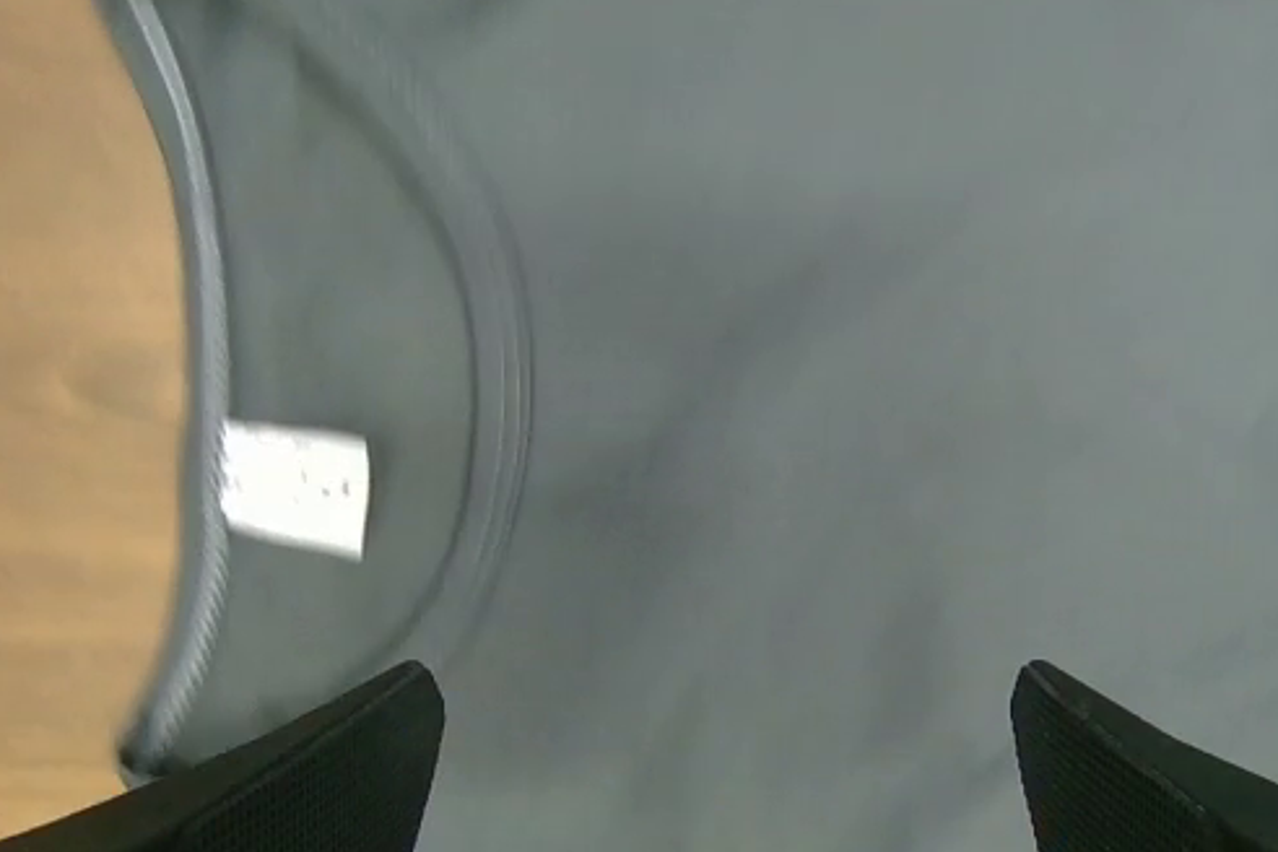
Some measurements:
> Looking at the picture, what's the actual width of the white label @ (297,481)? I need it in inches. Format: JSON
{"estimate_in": 1.2}
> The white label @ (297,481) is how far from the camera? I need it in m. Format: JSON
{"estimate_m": 0.220}
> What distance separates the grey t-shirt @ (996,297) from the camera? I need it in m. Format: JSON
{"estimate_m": 0.233}
